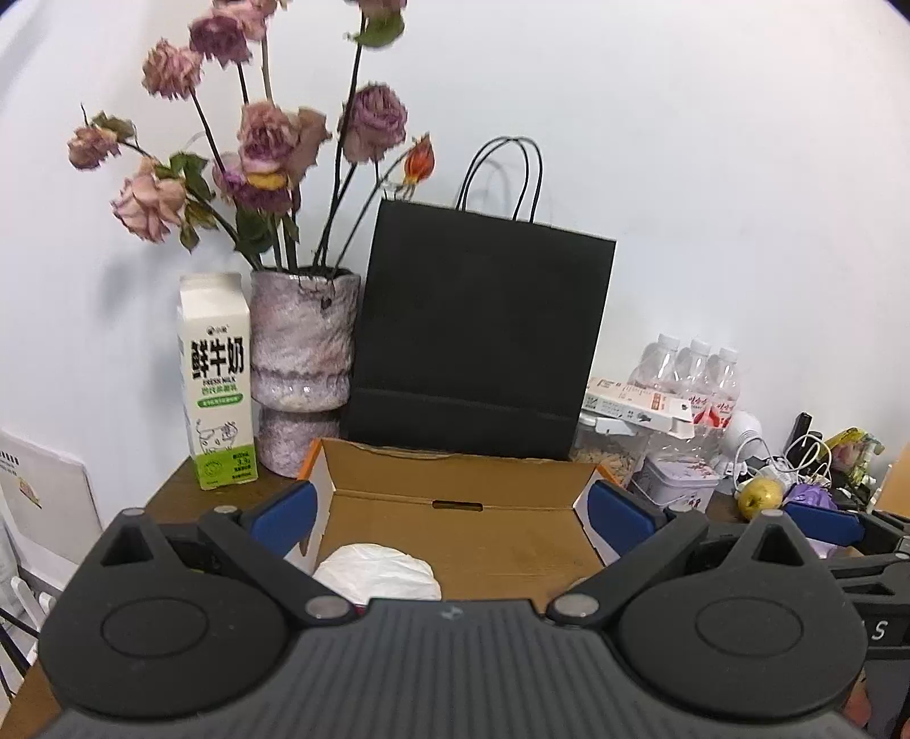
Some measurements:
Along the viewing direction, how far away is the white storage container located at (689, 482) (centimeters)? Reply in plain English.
Somewhere near 47.9 cm.

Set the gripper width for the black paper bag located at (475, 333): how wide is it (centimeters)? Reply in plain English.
24.8 cm or so.

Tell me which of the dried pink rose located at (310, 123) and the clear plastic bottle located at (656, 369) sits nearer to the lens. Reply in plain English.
Pretty sure it's the dried pink rose.

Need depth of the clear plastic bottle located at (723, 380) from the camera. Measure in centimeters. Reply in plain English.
That's 55.4 cm.

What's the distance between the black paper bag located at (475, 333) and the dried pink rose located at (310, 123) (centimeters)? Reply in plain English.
25.7 cm

